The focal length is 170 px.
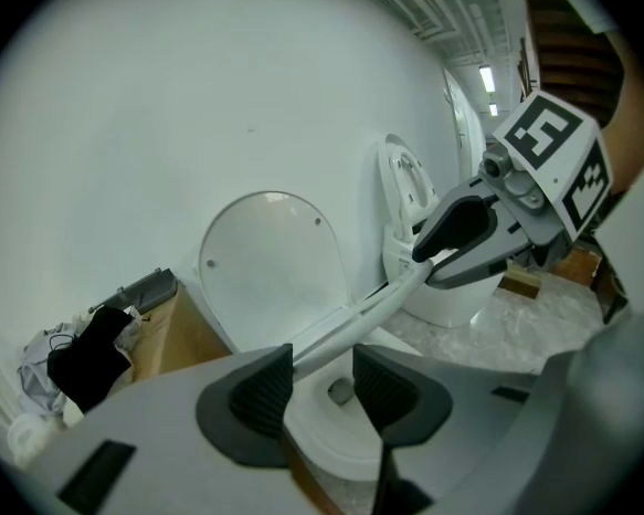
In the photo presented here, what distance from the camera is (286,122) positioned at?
515 millimetres

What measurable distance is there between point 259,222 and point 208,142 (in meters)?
0.361

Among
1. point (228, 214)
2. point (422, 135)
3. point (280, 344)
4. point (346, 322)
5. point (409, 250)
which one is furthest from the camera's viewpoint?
point (422, 135)

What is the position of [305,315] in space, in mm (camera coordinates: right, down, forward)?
(-46, 163, 451)

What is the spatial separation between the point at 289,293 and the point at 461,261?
36.6 centimetres

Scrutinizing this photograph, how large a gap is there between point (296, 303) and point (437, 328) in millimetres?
821

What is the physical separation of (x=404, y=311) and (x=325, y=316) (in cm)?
67.0

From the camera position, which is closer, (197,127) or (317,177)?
(197,127)

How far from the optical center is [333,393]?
1.614ft

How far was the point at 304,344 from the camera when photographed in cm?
42.8

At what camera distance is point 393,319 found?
89.9cm

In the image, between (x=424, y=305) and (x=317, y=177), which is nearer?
(x=317, y=177)

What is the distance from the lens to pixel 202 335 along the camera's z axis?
397 mm

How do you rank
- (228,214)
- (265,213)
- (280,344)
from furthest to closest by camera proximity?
(280,344) → (265,213) → (228,214)

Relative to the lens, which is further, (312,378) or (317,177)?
(317,177)

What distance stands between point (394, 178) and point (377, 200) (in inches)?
7.88

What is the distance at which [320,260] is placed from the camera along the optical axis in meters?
0.450

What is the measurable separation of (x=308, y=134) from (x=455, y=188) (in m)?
0.622

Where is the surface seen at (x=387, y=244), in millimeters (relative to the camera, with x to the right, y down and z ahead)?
(370, -73, 912)

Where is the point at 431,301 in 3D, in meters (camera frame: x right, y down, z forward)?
(0.563, 0.222, 0.755)

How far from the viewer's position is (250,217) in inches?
13.13

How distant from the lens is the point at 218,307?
0.316m

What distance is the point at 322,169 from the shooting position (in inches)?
25.45
